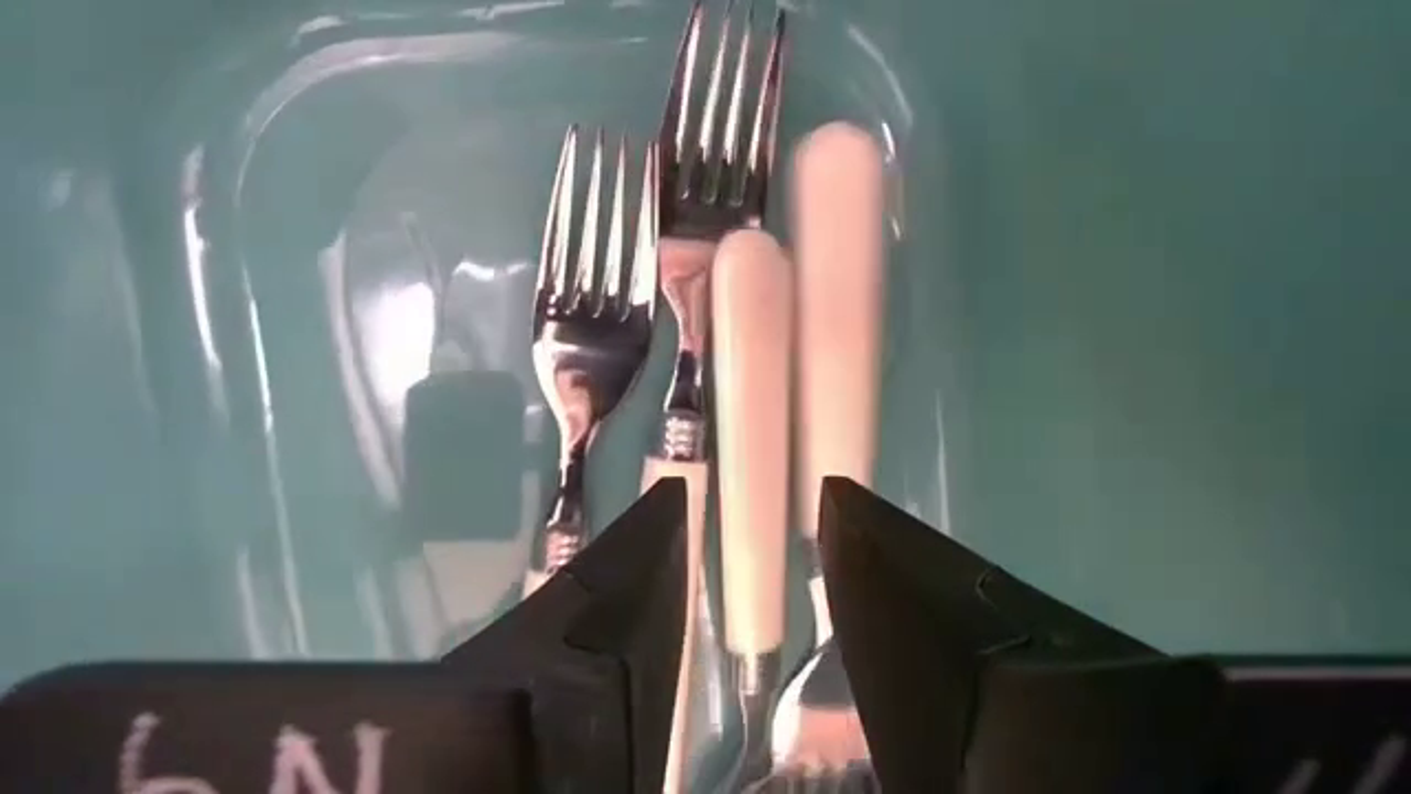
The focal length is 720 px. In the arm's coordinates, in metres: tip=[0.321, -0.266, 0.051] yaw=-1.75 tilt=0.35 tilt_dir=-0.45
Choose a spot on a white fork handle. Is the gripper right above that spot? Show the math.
White fork handle: pixel (750, 378)
Spot straight below the gripper: (741, 483)
Error right in the image ≈ 0.002 m
Error up in the image ≈ 0.020 m
Image right, in the arm's axes = (cos(yaw), sin(yaw)) = (cos(-1.75), sin(-1.75)) = (-0.178, -0.984)
Image up, in the arm's axes = (-sin(yaw), cos(yaw)) = (0.984, -0.178)
Move = error right × image right + error up × image up = 0.002 × (-0.178, -0.984) + 0.020 × (0.984, -0.178) = (0.019, -0.006) m
Goal = tip + move = (0.321, -0.266) + (0.019, -0.006) = (0.340, -0.272) m
Distance to move = √(0.019² + (-0.006)²) = 0.01992 m
Lined up (within 0.02 m)? 0.01992 < 0.02, so yes
